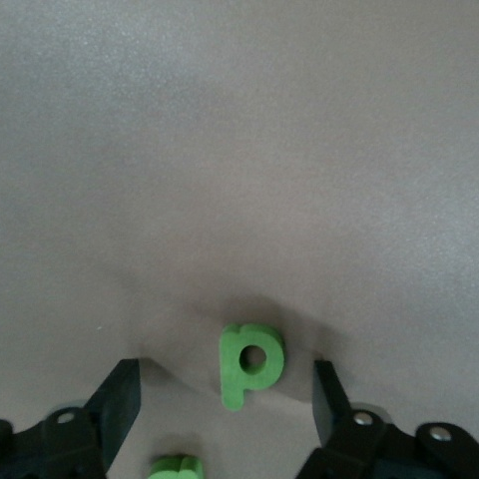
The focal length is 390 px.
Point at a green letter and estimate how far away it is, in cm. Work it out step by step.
Location: (239, 376)
Edges: (221, 367), (282, 367)
Apparent span = 282 - 221 = 61 px
Physical span ~ 2.3 cm
Distance = focal length * physical span / apparent span = 390 * 2.3 / 61 = 14.7 cm
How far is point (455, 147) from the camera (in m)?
0.14
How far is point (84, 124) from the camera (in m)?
0.14
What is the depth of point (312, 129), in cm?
13.7
